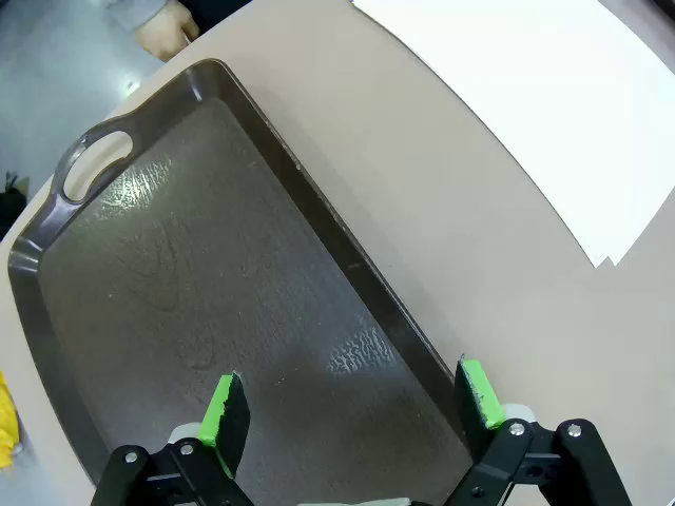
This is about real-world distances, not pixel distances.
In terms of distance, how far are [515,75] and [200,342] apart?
30.8 centimetres

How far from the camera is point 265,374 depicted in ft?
0.789

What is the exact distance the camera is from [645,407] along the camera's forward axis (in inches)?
7.79

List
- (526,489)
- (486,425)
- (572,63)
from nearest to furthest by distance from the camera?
(486,425), (526,489), (572,63)

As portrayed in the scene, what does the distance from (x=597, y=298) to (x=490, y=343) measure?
0.086 m

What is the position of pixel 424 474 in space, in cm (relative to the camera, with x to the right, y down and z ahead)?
(5.8, 14.4, 21.5)

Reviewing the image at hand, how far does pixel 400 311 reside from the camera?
21.3cm

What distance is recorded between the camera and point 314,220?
24.2cm

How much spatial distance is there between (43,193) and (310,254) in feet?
0.939

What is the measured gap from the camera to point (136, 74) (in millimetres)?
1418

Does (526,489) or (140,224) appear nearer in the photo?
(526,489)

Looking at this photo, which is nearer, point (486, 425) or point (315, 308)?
point (486, 425)

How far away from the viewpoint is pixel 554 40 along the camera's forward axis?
25.0cm

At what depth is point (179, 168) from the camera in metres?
0.274

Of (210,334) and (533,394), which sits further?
(210,334)

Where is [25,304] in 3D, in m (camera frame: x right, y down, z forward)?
(-0.288, 0.046, 0.268)

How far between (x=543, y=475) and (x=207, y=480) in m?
0.089

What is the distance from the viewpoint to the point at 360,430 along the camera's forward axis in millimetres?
226

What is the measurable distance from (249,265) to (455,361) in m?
0.150

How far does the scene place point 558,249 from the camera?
0.228 meters

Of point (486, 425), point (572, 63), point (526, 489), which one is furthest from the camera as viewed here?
point (572, 63)

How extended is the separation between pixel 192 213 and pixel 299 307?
0.106m

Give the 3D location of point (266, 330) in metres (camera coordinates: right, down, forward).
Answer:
(-0.046, 0.050, 0.245)
